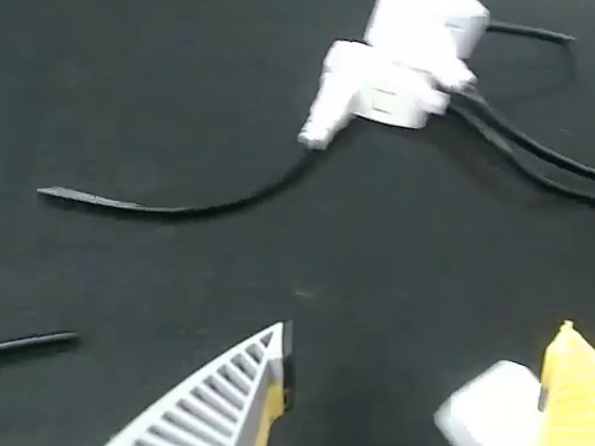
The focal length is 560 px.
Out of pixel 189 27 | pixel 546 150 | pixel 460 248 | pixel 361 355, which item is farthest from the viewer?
pixel 189 27

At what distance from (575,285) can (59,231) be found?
207 mm

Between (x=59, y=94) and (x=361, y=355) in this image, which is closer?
(x=361, y=355)

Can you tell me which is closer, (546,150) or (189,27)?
(546,150)

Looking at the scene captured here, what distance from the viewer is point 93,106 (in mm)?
260

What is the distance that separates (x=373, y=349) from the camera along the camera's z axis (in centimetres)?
19.9

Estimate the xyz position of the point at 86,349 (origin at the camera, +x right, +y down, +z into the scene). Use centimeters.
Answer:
(-7.0, 4.2, 18.8)

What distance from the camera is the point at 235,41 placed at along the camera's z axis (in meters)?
0.30

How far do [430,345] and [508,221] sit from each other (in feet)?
0.25

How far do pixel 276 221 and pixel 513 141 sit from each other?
0.427 feet

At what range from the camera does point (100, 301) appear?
7.86 inches

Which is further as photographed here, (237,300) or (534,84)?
(534,84)

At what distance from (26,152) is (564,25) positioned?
32.2 centimetres

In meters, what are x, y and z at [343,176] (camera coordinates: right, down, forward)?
(0.020, -0.021, 0.251)

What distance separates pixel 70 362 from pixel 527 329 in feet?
0.54

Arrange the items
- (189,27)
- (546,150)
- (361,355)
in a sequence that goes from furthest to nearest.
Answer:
(189,27), (546,150), (361,355)

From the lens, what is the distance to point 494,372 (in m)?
0.19

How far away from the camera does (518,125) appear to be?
0.29m

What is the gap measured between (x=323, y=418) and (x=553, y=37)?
0.28 m

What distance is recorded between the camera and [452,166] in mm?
263

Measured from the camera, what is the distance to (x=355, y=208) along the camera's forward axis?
240mm

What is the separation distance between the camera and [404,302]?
213mm

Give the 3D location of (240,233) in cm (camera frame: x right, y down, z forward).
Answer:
(-2.3, 0.4, 22.5)
